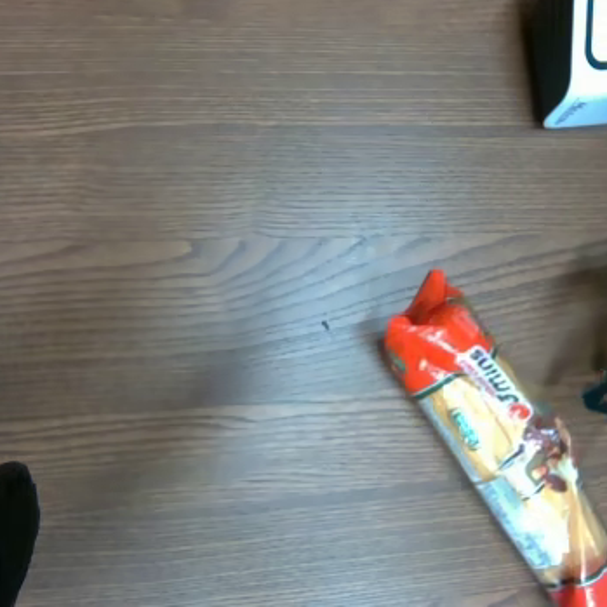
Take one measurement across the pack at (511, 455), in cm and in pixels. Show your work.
Actual size ≈ 7.8 cm
Edge pixels: (472, 483), (560, 422)
Apparent size = √((560 - 472)² + (483 - 422)²) = 107 px
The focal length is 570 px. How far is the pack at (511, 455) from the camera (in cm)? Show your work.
Distance from the camera = focal length · actual size / apparent size = 570 · 7.8 / 107 = 41.6 cm
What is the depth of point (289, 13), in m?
0.45
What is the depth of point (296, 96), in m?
0.44
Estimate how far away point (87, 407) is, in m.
0.40
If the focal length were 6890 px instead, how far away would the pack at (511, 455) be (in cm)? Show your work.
Distance from the camera = focal length · actual size / apparent size = 6890 · 7.8 / 107 = 502.3 cm
